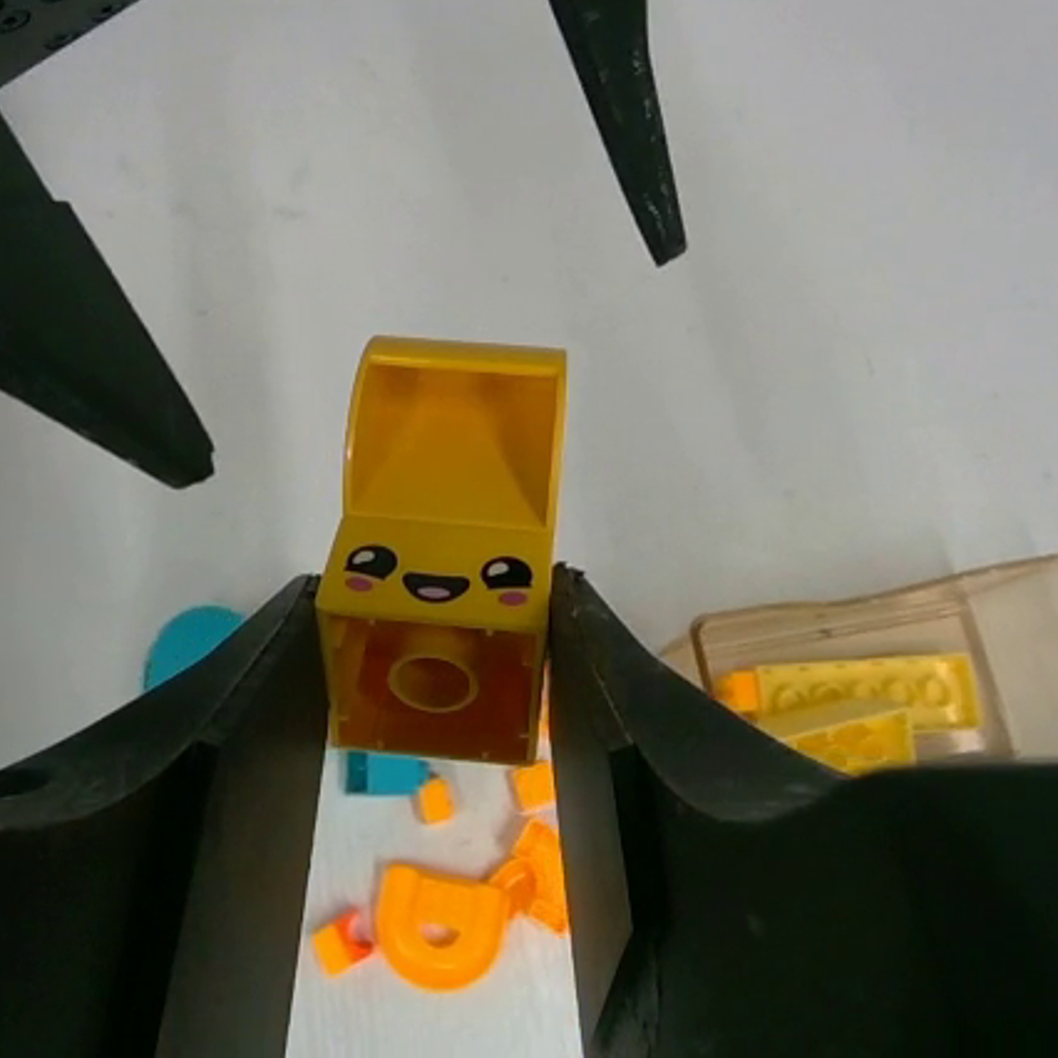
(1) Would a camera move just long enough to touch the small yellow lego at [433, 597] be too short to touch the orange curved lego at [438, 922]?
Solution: yes
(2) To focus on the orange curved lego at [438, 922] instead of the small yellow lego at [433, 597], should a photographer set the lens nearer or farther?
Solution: farther
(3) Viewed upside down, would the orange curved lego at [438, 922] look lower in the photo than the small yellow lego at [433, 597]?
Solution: no
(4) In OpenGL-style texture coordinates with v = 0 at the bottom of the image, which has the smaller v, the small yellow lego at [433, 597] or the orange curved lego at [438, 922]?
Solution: the orange curved lego
